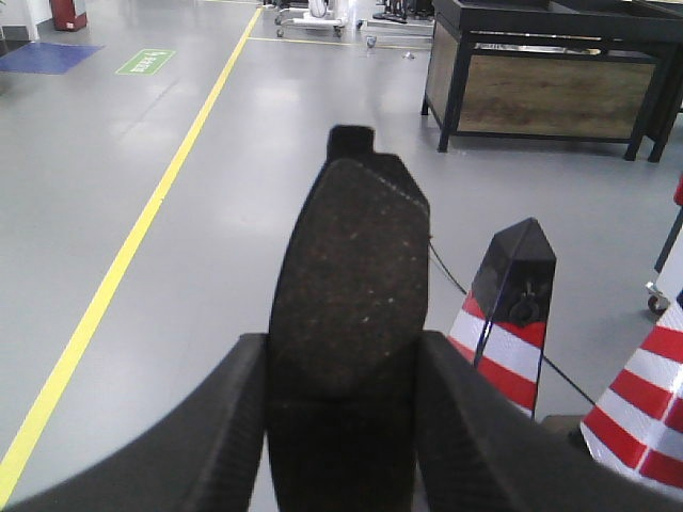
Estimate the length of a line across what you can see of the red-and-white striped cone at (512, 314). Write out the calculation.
Physical size ≈ 15.7 cm
Endpoints: (462, 308), (546, 319)
Apparent size = √((546 − 462)² + (319 − 308)²) = 85 px
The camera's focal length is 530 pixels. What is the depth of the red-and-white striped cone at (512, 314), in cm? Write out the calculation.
Depth = focal length × physical size / apparent size = 530 × 15.7 / 85 = 97.9 cm
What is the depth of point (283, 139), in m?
2.88
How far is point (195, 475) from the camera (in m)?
0.07
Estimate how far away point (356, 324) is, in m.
0.12
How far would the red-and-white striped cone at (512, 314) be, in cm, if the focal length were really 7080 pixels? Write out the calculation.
Depth = focal length × physical size / apparent size = 7080 × 15.7 / 85 = 1307.7 cm
